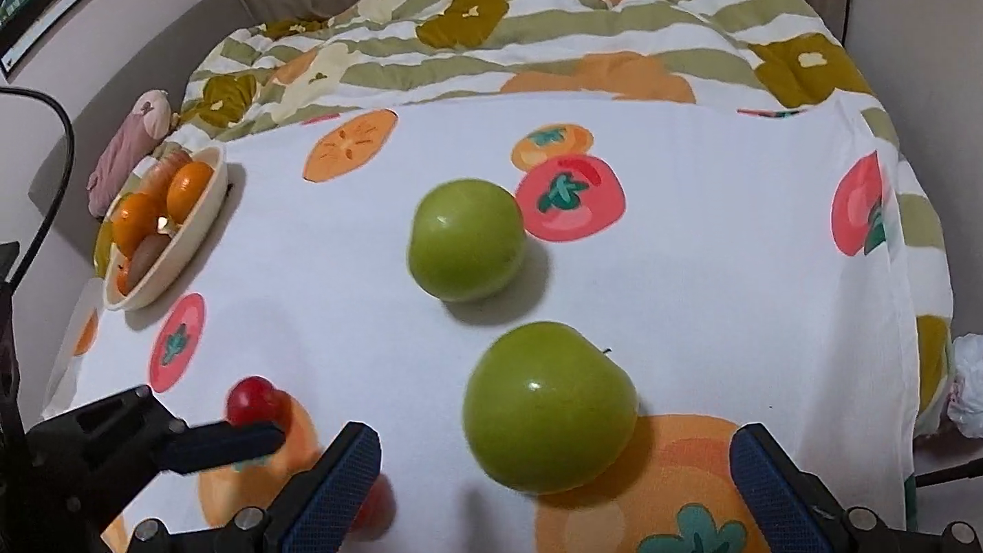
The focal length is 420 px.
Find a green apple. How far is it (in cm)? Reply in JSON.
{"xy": [548, 410], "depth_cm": 11.2}
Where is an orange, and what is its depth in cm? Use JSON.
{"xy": [357, 140], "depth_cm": 28.7}
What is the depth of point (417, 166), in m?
0.253
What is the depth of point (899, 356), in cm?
9.8
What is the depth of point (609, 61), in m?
0.573
